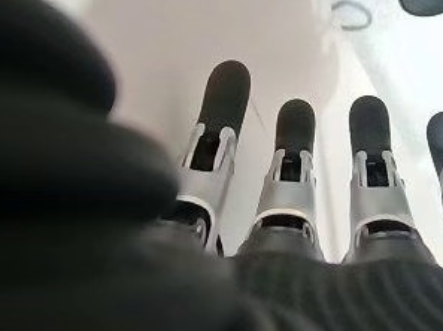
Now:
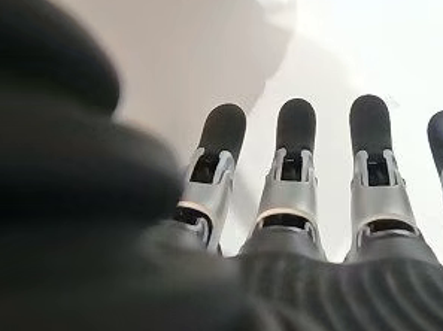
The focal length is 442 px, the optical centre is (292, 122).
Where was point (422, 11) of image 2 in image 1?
out of view
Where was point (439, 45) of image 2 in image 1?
out of view
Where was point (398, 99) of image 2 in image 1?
out of view
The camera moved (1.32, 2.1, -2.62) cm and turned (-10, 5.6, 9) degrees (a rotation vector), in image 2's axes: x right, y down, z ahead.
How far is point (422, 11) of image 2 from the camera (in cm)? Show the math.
Same point in image 1: out of view, so can't triangulate
Depth ≈ 56.8 cm
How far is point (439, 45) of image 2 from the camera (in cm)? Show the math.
Same point in image 1: out of view, so can't triangulate
Depth ≈ 58.1 cm
